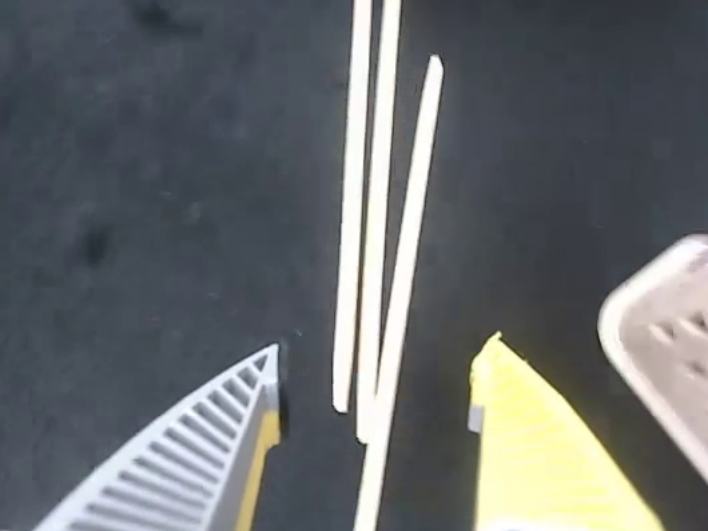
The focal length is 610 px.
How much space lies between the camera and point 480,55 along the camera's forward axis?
26.5cm

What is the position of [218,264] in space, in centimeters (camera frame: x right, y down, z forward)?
(-5.0, 0.0, 22.1)

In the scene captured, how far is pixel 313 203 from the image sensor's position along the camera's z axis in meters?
0.233

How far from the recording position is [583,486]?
9.0cm

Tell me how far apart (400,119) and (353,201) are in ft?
0.141

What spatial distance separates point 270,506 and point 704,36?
27.6cm

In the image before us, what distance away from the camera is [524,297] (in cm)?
23.8

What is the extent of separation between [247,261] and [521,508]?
0.155 m

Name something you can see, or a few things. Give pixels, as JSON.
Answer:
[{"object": "basket", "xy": [705, 348]}]

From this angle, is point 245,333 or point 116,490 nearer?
point 116,490

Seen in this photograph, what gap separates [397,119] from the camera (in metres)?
0.251

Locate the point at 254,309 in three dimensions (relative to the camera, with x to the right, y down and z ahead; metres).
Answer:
(-0.036, 0.016, 0.219)

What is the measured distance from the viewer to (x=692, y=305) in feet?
0.641

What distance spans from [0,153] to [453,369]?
0.186 metres

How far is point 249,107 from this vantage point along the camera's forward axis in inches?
9.46

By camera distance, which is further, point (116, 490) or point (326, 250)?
point (326, 250)

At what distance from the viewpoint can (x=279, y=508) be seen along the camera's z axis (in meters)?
0.205

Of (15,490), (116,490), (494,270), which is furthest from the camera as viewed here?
(494,270)
